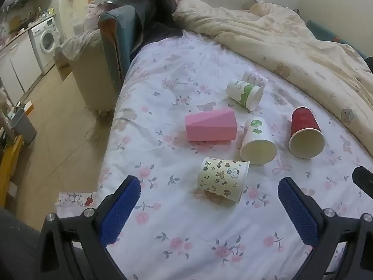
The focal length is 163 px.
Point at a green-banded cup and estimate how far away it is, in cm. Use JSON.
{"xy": [245, 94], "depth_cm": 38.2}
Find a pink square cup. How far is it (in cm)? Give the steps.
Position in the image: (211, 126)
Opposite edges: (186, 129), (236, 122)
Size in pixels = sqrt((236 - 186)**2 + (129 - 122)**2) = 50 px
Real size ~ 9.5 cm
Distance from the camera = focal length * real size / size in pixels = 163 * 9.5 / 50 = 31.0 cm
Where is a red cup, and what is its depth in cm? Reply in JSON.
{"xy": [305, 132], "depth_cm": 29.5}
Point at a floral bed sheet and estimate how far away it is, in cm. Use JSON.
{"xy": [182, 252], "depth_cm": 18.2}
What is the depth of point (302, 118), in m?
0.34
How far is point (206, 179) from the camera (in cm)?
23.2
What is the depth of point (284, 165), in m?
0.32
